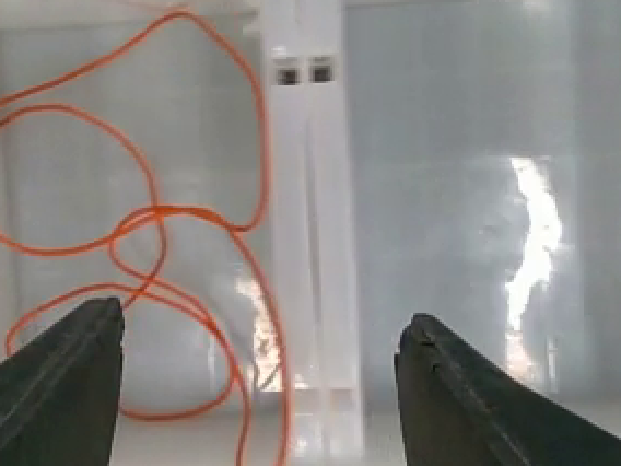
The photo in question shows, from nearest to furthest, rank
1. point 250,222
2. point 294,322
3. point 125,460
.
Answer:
point 294,322 → point 125,460 → point 250,222

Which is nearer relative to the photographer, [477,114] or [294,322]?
[294,322]

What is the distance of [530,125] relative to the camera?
30.0cm

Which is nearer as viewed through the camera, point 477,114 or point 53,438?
point 53,438

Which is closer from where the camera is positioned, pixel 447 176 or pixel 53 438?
pixel 53 438

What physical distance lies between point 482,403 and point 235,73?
0.705 ft

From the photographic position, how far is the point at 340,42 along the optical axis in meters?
0.221

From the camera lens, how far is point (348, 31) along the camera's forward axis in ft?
0.970

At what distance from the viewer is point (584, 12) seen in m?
0.294

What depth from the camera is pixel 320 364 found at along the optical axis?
233 millimetres

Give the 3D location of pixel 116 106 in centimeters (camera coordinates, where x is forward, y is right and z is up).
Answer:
(30.0, -6.9, 4.5)

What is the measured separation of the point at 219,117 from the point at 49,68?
6.3 centimetres

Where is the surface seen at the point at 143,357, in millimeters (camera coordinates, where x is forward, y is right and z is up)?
(313, -62, -46)

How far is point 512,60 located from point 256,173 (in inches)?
3.80

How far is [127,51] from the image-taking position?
29.6cm

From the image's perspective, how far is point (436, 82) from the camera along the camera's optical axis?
29.8 cm

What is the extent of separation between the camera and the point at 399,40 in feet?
0.973

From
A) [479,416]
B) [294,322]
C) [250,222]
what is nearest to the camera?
[479,416]

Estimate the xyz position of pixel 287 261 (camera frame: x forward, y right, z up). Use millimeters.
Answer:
(230, -6, -8)

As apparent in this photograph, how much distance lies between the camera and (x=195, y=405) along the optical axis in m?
0.315

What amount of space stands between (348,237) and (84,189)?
0.396 feet
